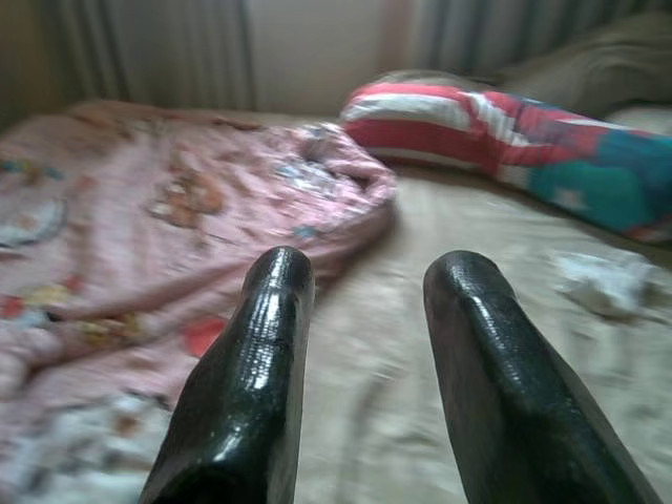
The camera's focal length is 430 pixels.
How far does the camera sit from the spot at (210, 223)?
It's 80.1 cm away.
what is distance between the spot at (210, 223) and the spot at (605, 219)
Around 78.8 cm, point to point.
What depth would a depth sensor at the camera report for the spot at (159, 129)?
It's roughly 113.4 cm from the lens.
At what distance from the camera does the spot at (368, 99) appear?
Depth: 107.3 cm.
The spot at (605, 219) further away than the spot at (436, 41)? (Y/N)
N
What's the camera's distance to the spot at (338, 187)?
About 94.1 cm.
how far is it the spot at (436, 41) to the spot at (447, 97)
That's roughly 41.1 cm.
What's the range from the camera to the spot at (447, 97)?
Somewhere near 101.4 cm.
